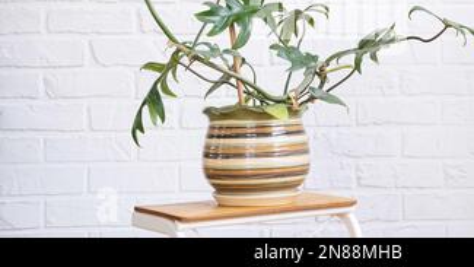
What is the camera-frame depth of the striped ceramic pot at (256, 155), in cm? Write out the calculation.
Opposite edges: (202, 156), (310, 156)
Real size across the view ~ 19.7 cm
Size in the image = 310 - 202 = 108 px
Focal length ~ 1030 px
Depth = focal length * real size / size in the image = 1030 * 19.7 / 108 = 187.9 cm
